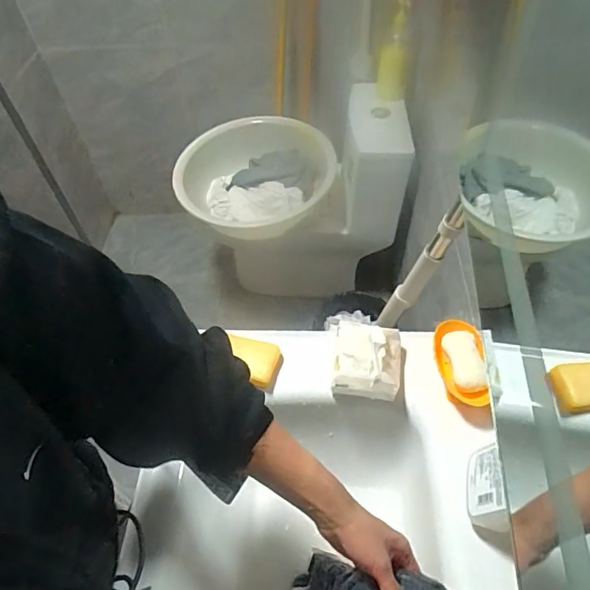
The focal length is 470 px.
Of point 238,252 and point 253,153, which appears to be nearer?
point 253,153

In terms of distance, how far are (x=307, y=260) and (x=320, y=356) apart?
94.3 cm

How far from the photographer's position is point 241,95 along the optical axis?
1.695m

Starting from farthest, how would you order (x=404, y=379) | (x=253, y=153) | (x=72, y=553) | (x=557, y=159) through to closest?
(x=253, y=153) → (x=557, y=159) → (x=404, y=379) → (x=72, y=553)

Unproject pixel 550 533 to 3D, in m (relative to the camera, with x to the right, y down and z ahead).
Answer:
(0.243, 0.226, 0.447)

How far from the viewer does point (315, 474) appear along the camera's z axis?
474 mm

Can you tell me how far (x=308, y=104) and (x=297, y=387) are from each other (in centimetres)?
119.3

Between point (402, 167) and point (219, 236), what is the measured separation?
2.310 feet

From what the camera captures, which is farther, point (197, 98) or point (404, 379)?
point (197, 98)

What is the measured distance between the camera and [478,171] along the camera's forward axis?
4.421ft

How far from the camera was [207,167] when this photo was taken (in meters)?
1.438

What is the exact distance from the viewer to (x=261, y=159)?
1.505 metres

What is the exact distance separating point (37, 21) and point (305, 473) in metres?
1.866

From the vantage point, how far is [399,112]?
1.379 m

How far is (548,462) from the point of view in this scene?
24.66 inches

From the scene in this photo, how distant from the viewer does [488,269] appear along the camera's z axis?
1401 mm

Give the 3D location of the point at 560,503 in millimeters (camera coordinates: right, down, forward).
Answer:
(253, 198, 449)

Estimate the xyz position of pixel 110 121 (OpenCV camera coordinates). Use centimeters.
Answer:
(-72.6, -68.1, 185.4)

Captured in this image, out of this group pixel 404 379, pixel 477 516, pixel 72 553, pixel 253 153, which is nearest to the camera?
pixel 72 553

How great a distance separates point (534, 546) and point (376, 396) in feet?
0.817

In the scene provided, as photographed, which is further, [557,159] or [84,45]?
[84,45]

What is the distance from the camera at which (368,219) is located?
143.0 cm

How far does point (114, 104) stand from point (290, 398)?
160.6 centimetres
